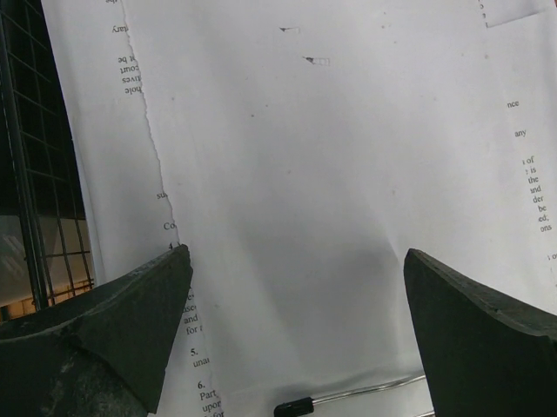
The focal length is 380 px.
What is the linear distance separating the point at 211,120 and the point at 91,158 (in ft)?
0.16

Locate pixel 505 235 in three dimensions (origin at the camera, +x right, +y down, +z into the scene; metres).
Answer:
(0.097, 0.012, 0.155)

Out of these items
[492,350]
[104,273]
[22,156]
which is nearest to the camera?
[492,350]

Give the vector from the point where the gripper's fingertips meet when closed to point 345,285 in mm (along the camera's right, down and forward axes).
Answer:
(20, 13, 3)

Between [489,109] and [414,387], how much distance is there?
4.86 inches

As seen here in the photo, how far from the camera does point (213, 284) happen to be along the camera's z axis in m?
0.15

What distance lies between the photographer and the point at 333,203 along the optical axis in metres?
0.15

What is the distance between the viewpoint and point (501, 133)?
0.519 feet

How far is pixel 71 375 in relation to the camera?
0.240 feet

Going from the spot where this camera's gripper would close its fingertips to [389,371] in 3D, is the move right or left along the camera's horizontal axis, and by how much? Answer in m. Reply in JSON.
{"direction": "right", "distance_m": 0.038}

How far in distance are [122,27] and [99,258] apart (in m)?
0.10

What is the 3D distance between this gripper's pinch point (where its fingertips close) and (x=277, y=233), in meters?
0.01

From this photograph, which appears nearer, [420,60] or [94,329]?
[94,329]

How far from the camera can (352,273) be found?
0.15m

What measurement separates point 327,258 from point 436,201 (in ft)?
0.17

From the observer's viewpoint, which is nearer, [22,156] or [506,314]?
[506,314]

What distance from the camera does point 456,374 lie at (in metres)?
0.10

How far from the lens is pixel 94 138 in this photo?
15.0 cm

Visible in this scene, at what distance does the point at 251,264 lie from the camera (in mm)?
151

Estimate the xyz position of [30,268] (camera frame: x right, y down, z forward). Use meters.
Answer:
(-0.073, 0.018, 0.114)

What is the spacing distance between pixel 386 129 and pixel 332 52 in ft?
0.13

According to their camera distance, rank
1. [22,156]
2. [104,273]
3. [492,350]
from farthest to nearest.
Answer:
[104,273], [22,156], [492,350]

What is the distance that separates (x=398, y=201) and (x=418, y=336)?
0.06 m

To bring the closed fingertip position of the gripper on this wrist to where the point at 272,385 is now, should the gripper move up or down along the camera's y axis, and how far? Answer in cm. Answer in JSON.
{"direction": "down", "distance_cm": 5.1}

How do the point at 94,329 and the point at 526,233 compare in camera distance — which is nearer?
the point at 94,329

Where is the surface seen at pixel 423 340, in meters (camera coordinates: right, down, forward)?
(0.049, 0.045, 0.124)

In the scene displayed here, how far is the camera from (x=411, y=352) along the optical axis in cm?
15.1
